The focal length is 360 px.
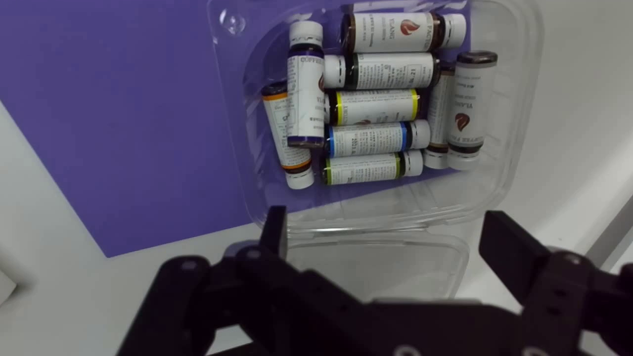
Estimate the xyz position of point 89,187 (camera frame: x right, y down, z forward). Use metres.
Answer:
(-0.179, 0.006, 0.284)

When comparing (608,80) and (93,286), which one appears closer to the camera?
(608,80)

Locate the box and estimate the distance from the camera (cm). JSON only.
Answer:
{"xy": [519, 98], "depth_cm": 25.7}

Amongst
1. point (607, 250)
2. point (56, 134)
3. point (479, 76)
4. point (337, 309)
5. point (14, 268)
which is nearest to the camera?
point (337, 309)

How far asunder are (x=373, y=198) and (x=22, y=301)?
334 mm

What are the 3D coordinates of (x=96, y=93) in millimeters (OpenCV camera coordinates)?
(-153, -60, 251)

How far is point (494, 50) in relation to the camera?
0.247 metres

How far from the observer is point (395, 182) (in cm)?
30.9

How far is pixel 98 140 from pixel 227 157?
0.092m

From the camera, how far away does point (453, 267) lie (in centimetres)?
37.3

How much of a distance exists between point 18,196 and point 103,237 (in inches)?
2.66

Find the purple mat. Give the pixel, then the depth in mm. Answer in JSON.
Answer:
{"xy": [123, 123], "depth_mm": 263}

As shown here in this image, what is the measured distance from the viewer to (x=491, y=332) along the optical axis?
8.6 cm

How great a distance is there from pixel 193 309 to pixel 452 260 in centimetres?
32.7

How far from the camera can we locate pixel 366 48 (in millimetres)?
232

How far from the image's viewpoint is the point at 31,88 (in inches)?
9.64

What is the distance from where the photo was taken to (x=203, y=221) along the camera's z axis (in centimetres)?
31.0

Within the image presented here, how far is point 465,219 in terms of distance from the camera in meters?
0.340

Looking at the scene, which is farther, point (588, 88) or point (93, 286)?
point (93, 286)
